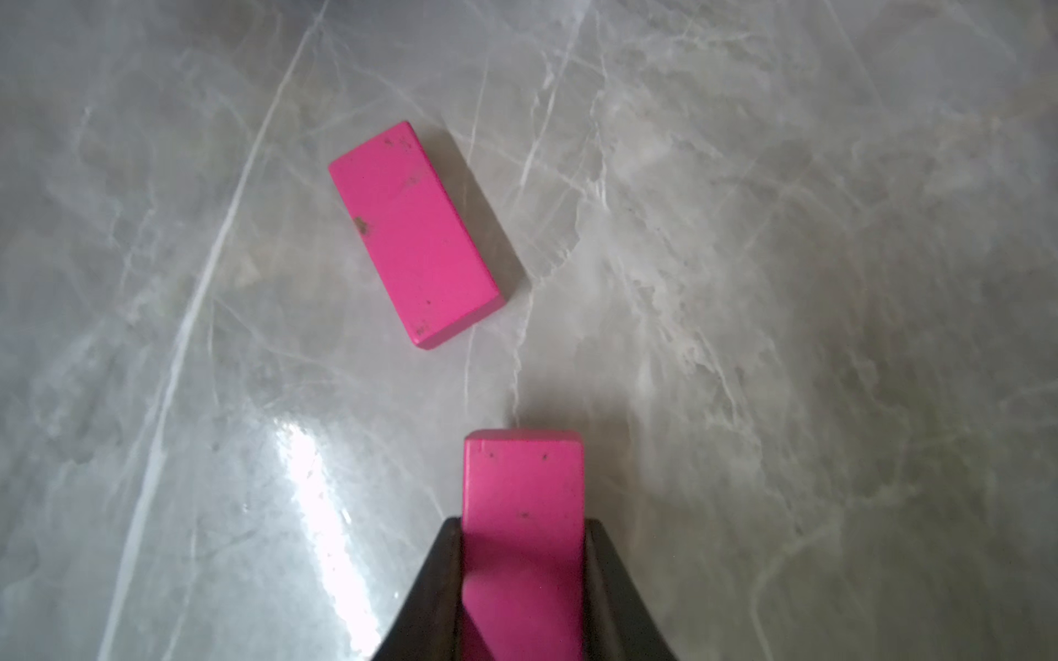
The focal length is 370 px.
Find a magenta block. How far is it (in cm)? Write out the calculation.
Pixel: (442, 290)
Edge pixels: (371, 259), (456, 213)
Apparent span = √((456 - 371)² + (259 - 213)²) = 97 px
Real span ≈ 2.8 cm
Distance = focal length × real span / apparent span = 370 × 2.8 / 97 = 10.7 cm
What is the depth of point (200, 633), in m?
0.110
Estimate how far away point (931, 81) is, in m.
0.126
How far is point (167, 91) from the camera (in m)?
0.135
